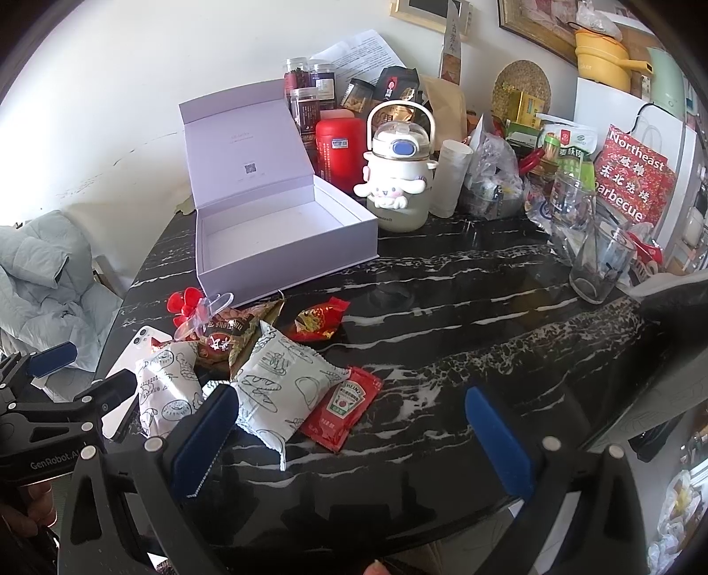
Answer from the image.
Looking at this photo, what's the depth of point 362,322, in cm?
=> 28.2 cm.
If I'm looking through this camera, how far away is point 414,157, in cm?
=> 31.3 cm.
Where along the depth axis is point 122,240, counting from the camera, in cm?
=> 64.3 cm.
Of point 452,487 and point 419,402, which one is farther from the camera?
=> Point 419,402.
